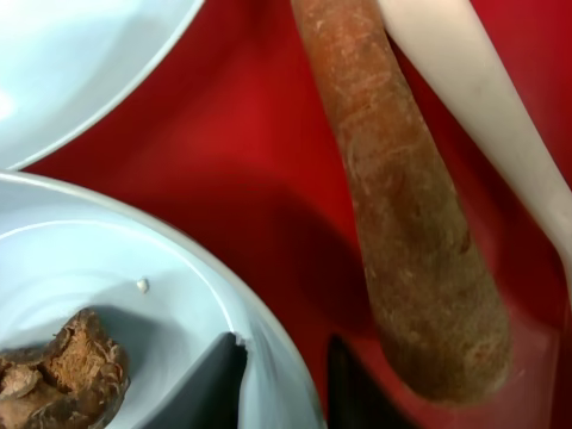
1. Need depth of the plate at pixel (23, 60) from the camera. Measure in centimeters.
About 9 centimetres.
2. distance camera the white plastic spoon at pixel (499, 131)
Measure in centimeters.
Approximately 11 centimetres.
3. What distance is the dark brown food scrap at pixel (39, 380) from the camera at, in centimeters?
Depth: 9 centimetres.
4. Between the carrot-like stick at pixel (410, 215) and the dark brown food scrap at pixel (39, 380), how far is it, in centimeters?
roughly 10 centimetres
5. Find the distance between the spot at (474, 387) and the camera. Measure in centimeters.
Looks like 9 centimetres.
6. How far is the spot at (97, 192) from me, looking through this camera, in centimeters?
It's about 10 centimetres away.
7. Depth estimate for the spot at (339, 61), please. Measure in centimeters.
Looks like 9 centimetres.
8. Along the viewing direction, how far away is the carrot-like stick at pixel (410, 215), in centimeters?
9 centimetres.
